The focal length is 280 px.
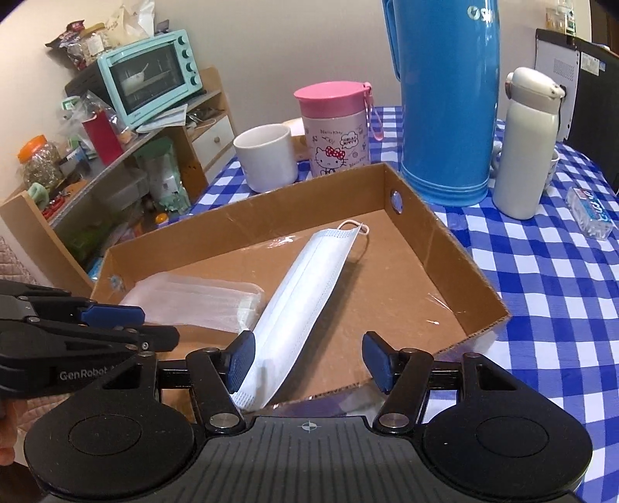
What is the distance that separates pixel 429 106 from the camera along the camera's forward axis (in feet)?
0.875

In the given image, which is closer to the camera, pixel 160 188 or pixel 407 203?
pixel 407 203

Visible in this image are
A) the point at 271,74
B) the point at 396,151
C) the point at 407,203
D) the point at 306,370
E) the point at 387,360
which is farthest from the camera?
the point at 271,74

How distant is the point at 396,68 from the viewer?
0.318 metres

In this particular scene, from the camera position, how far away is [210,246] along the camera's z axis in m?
0.318

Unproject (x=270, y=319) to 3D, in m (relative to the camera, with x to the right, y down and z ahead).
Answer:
(-0.030, 0.040, 0.217)

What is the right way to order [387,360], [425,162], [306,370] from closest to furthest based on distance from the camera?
1. [387,360]
2. [306,370]
3. [425,162]

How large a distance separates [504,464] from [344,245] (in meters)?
0.216

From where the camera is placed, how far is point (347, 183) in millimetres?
301

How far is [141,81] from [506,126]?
1.035 m

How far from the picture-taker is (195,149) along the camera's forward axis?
3.037ft

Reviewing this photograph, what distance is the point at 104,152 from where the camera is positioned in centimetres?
59.6

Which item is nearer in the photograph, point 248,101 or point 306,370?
point 306,370

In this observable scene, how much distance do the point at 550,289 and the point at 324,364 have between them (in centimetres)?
24.5

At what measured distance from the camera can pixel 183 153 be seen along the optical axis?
0.914 meters

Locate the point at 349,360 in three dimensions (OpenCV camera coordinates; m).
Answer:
(0.032, 0.074, 0.222)

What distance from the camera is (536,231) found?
0.276m

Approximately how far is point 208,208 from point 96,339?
0.329m

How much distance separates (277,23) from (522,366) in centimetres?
115.1

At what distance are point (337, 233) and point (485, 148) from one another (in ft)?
0.715

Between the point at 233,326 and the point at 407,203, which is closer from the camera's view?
the point at 233,326

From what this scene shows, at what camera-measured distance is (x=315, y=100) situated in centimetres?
29.6

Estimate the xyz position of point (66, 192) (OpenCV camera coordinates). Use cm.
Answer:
(-63.4, -19.5, 53.9)
